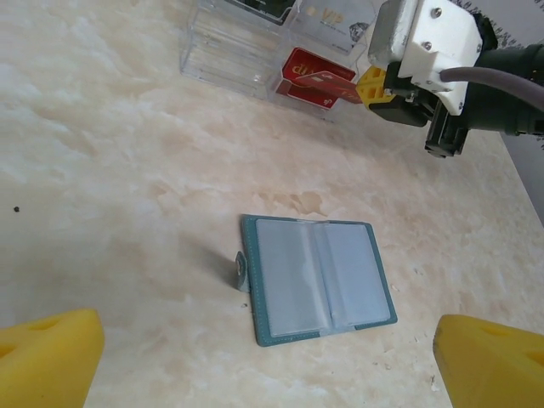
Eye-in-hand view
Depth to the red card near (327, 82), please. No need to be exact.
The red card near (327, 82) sits about 362 mm away.
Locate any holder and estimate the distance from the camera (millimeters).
(316, 276), 289 mm
